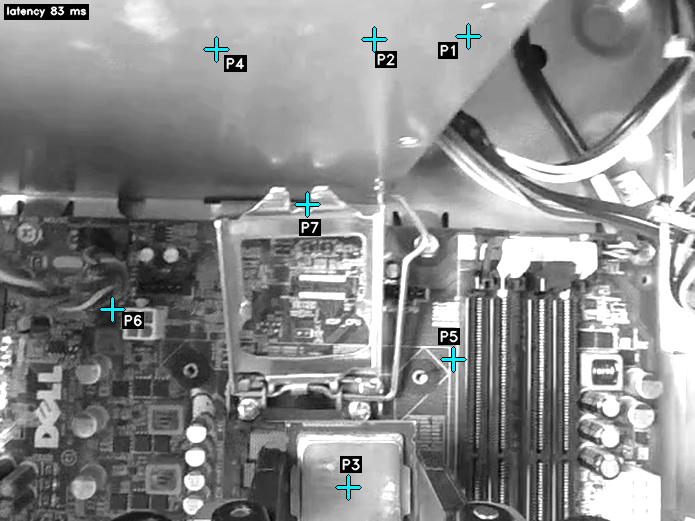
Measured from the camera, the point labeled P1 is 7.0 centimetres away.
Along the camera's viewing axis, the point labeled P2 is 7.1 centimetres out.
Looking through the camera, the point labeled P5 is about 18.2 centimetres away.
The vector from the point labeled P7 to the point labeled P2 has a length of 8.5 centimetres.
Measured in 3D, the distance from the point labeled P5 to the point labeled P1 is 12.9 centimetres.
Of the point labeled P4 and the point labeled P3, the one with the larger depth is the point labeled P3.
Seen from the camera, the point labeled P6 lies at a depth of 17.4 centimetres.
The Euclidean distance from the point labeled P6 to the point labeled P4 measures 12.5 centimetres.
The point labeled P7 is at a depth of 15.3 centimetres.
